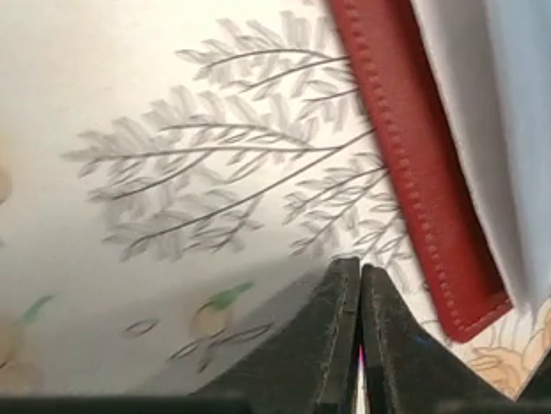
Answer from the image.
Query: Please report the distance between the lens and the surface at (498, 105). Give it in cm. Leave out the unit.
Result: 15.4
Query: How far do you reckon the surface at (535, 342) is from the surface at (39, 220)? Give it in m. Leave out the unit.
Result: 0.138
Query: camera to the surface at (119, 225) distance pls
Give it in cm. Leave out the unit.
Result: 13.6
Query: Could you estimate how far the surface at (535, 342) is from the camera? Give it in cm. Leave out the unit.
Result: 19.3
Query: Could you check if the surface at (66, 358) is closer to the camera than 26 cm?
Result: yes
